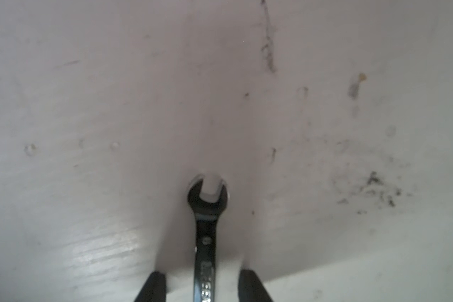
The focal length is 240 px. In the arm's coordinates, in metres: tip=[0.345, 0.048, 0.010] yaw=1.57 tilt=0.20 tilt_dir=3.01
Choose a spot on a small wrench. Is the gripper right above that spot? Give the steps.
Small wrench: at (207, 211)
Going straight down, the gripper lands at: (201, 280)
Gap right in the image ≈ 0.002 m
Gap up in the image ≈ 0.030 m
Image right, in the arm's axes = (cos(yaw), sin(yaw)) = (cos(1.57), sin(1.57)) = (0.001, 1.000)
Image up, in the arm's axes = (-sin(yaw), cos(yaw)) = (-1.000, 0.001)
Move = gap right × image right + gap up × image up = 0.002 × (0.001, 1.000) + 0.030 × (-1.000, 0.001) = (-0.030, 0.002) m
New position = tip + move = (0.345, 0.048) + (-0.030, 0.002) = (0.315, 0.050) m
Length of the move = √((-0.030)² + 0.002²) = 0.030 m
Lined up (within 0.02 m)? 0.030 ≥ 0.02, so no
